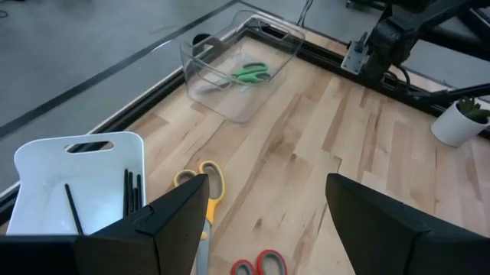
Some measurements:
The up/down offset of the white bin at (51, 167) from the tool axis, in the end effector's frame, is 9.2 centimeters down.
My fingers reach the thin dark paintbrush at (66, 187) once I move 26.2 centimeters left, 12.4 centimeters down and 20.1 centimeters forward.
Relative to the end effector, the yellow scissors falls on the left.
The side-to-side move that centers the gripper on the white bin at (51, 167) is 27.4 centimeters left.
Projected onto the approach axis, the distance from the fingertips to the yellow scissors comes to 27.0 centimeters.
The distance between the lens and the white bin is 33.0 centimeters.
